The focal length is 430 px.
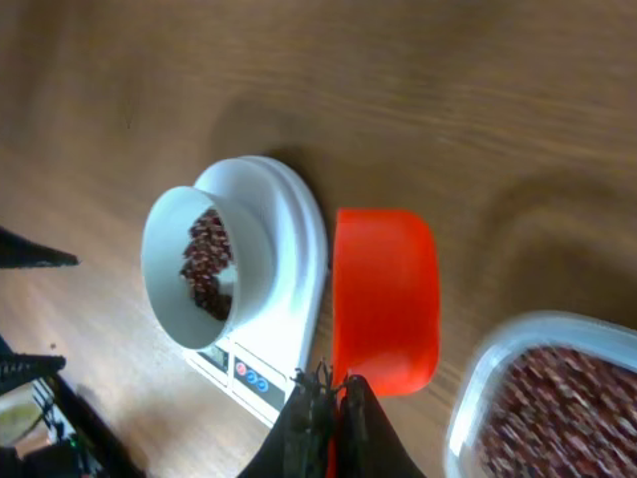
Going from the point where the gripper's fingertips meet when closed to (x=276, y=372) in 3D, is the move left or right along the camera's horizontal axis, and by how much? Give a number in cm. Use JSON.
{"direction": "left", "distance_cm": 3.9}

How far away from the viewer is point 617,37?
0.21 meters

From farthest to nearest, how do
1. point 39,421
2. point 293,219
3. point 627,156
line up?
point 39,421 → point 293,219 → point 627,156

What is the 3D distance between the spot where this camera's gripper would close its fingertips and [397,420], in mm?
242

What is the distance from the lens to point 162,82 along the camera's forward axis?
479 mm

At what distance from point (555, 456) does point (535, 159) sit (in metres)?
0.15

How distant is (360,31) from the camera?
1.023 feet

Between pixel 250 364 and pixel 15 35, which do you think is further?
pixel 15 35

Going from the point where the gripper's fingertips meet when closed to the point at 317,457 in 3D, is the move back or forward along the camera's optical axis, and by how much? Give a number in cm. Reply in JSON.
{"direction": "back", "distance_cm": 2.9}

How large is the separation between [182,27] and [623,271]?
0.45 metres

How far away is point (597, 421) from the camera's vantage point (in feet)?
0.61

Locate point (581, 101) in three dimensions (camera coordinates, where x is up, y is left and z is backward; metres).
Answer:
(0.074, -0.143, -0.224)

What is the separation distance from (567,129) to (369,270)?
180mm

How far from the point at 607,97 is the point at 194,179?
36.5cm

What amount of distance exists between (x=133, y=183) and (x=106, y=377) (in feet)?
0.93

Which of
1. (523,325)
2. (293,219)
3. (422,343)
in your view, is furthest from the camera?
(293,219)

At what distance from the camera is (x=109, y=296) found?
0.59 metres

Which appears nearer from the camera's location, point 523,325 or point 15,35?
point 523,325

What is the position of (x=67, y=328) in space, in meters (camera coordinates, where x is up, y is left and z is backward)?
(-0.141, 0.394, -0.693)

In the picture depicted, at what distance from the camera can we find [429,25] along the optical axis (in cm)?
27.8

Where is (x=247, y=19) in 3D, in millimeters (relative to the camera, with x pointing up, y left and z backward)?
(197, 63, -388)

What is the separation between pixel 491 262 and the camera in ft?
0.85

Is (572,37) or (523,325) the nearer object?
(523,325)

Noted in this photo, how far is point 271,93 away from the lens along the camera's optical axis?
373 mm

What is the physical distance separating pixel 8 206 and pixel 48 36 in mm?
344

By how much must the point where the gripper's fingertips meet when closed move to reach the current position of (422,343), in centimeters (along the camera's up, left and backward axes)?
(0.6, -2.4, -2.1)

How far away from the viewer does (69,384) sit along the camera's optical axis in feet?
2.31
